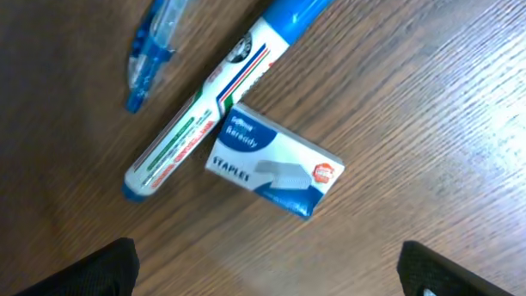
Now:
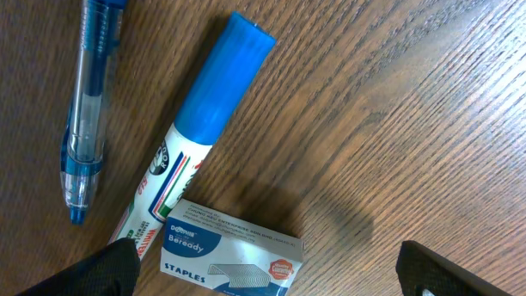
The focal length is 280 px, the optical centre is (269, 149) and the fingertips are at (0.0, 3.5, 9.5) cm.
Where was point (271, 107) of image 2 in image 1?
[342, 26]
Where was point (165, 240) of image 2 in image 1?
[222, 132]
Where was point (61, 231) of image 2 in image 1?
[106, 123]
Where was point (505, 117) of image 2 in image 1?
out of view
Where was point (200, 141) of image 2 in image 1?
[284, 37]
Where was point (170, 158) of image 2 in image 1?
[252, 48]
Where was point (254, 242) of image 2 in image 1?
[305, 144]
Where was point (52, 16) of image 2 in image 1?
out of view
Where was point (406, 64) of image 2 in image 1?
[463, 5]
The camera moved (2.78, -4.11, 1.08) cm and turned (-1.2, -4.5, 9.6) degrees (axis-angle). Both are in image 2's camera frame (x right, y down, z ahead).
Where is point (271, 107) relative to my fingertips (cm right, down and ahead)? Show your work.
Same point in image 1: (342, 26)
Lens distortion: small
Corrected for the turn = (342, 26) rotated by (1.2, 4.5, -9.6) degrees = (344, 4)
Disparity in y = 4 − 107 = -103 px
Pixels from centre = 4 − 149 = -145 px
Depth = (focal length × move down − pixels from centre × move ahead) / disparity = (280 × (-4.11) − (-145) × 1.08) / (-103) = (-1150.8 − (-156.6)) / (-103) = -994.2 / (-103) = 9.7 cm
Right of the camera = (x − centre x) × depth / focal length = (271 − 269) × 9.7 / 280 = 0.1 cm
Down from the camera = (y − centre y) × depth / focal length = (107 − 149) × 9.7 / 280 = -1.5 cm
From the fingertips = (right, down, depth) − fingertips = (0.1, -1.5, 9.7) − (0.0, 3.5, 9.5) = (0.1, -5.0, 0.2) cm
Would closing now pinch that exact spot? no
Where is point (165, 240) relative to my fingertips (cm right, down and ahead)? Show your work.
Same point in image 1: (222, 132)
Lens distortion: small
Corrected for the turn = (222, 132) rotated by (1.2, 4.5, -9.6) degrees = (242, 133)
Disparity in y = 133 − 240 = -107 px
Pixels from centre = 133 − 149 = -16 px
Depth = (focal length × move down − pixels from centre × move ahead) / disparity = (280 × (-4.11) − (-16) × 1.08) / (-107) = (-1150.8 − (-17.28)) / (-107) = -1133.52 / (-107) = 10.6 cm
Right of the camera = (x − centre x) × depth / focal length = (165 − 269) × 10.6 / 280 = -3.9 cm
Down from the camera = (y − centre y) × depth / focal length = (240 − 149) × 10.6 / 280 = 3.4 cm
From the fingertips = (right, down, depth) − fingertips = (-3.9, 3.4, 10.6) − (0.0, 3.5, 9.5) = (-3.9, -0.1, 1.1) cm
Would closing now pinch that exact spot? maybe
